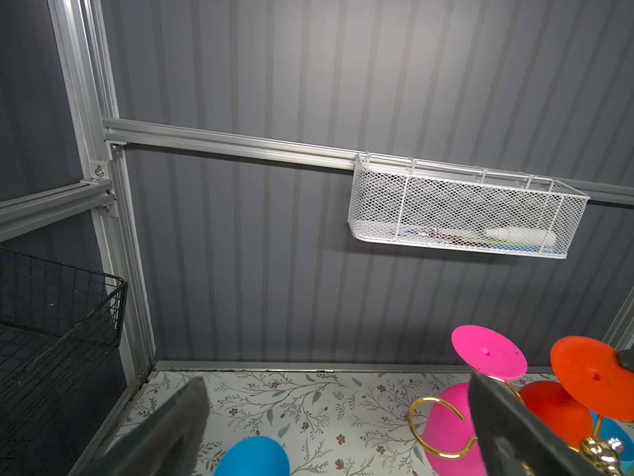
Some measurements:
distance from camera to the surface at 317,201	53.1 cm.
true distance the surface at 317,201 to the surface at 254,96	20.2 cm.
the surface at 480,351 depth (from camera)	28.5 cm.
